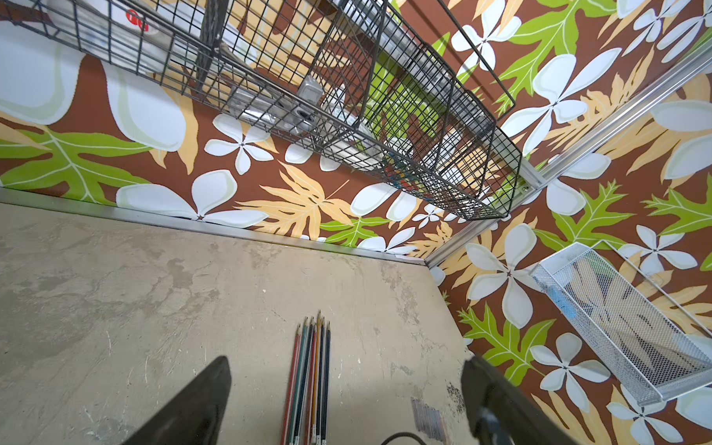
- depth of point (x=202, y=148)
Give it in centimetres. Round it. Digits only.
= 37
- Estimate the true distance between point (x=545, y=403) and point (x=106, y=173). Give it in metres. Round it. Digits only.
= 0.99
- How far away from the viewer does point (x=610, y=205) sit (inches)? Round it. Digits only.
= 25
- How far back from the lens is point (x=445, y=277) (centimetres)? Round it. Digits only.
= 91
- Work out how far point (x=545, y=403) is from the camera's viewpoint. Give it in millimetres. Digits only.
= 653
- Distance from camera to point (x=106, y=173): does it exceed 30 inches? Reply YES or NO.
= NO
